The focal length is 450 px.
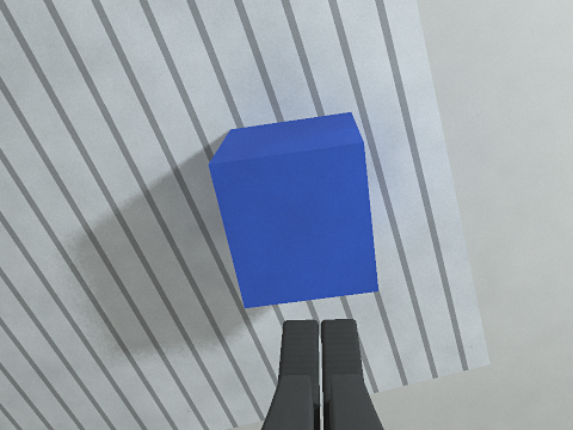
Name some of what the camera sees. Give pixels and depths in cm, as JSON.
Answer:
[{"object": "block", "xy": [296, 209], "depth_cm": 17.6}]

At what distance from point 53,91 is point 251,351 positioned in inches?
6.82

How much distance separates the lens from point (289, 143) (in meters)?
0.18

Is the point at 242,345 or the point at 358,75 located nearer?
the point at 358,75

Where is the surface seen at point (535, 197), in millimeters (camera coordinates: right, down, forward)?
(128, -9, 226)

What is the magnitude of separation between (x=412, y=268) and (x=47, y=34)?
208mm

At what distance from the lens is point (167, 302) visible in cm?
26.1

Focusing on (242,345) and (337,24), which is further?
(242,345)

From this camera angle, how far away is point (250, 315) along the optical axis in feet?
0.86

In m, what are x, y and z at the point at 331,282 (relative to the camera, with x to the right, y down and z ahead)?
(0.019, 0.028, 0.189)

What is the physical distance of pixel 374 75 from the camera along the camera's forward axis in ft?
0.67

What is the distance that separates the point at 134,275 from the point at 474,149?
7.51 inches

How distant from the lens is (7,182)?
0.23 m

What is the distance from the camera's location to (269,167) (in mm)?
169

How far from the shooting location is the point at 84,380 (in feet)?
0.94

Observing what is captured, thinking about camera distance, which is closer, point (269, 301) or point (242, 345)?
point (269, 301)

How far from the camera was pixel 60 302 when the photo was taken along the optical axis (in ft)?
0.87

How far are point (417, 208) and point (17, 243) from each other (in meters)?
0.21
